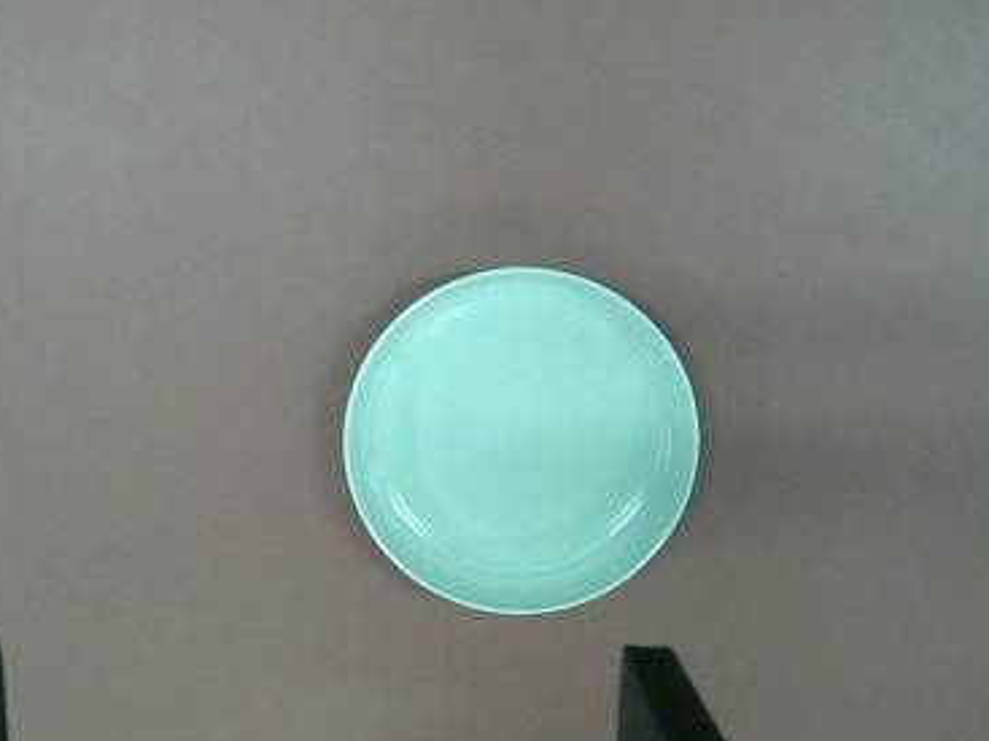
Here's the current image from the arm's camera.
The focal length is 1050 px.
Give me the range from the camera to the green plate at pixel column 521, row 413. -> 610 mm
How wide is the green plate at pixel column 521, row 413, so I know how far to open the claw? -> 199 mm
